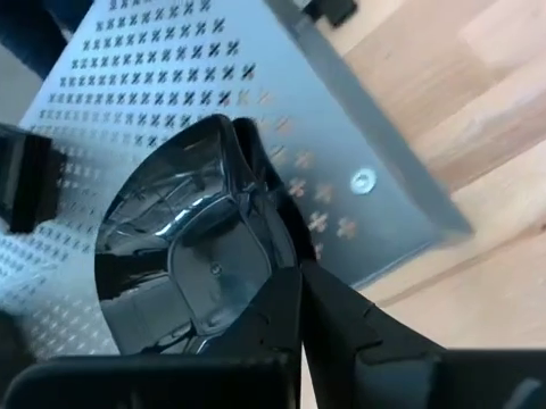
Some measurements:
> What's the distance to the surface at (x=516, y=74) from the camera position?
The camera is separated from the surface at (x=516, y=74) by 239 millimetres.
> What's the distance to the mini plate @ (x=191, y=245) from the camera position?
The camera is separated from the mini plate @ (x=191, y=245) by 136 millimetres.
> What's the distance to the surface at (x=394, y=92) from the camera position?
The camera is separated from the surface at (x=394, y=92) by 282 millimetres.
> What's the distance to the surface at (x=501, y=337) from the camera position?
The camera is separated from the surface at (x=501, y=337) by 232 millimetres.
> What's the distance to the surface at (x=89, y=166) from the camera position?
The camera is separated from the surface at (x=89, y=166) by 218 millimetres.
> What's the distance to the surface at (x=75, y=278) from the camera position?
The camera is separated from the surface at (x=75, y=278) by 224 millimetres.
